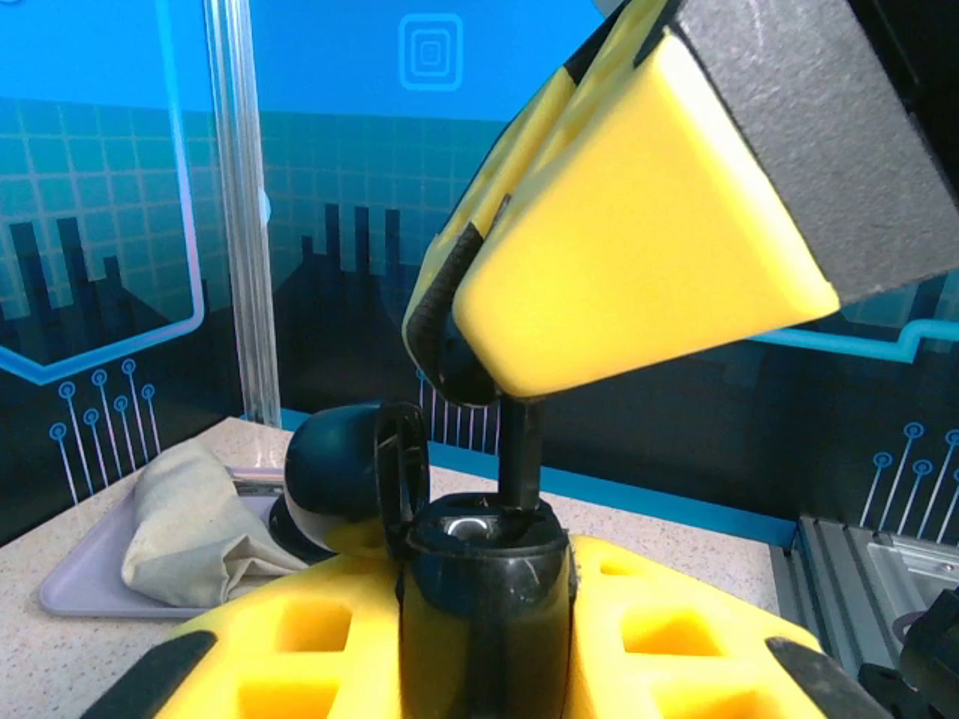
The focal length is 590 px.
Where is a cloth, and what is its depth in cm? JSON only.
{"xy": [201, 550], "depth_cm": 48.7}
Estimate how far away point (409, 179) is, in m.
0.694
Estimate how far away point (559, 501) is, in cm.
67.1
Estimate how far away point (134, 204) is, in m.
0.635
